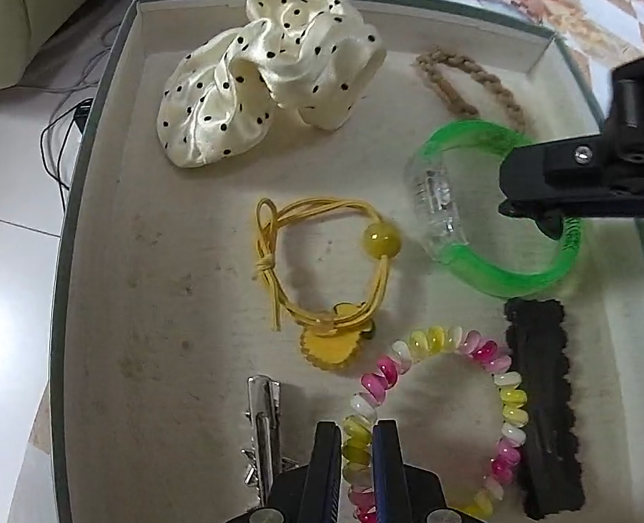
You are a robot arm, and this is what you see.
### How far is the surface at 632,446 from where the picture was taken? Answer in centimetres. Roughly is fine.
14 cm.

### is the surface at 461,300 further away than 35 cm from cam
No.

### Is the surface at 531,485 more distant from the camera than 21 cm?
No.

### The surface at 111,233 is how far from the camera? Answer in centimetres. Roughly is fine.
Close to 15 cm.

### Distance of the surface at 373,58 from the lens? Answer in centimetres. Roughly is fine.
13 cm from the camera.

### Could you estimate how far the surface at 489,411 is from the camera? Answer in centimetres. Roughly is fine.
Looks like 14 cm.

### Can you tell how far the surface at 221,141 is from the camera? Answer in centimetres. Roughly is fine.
Approximately 15 cm.

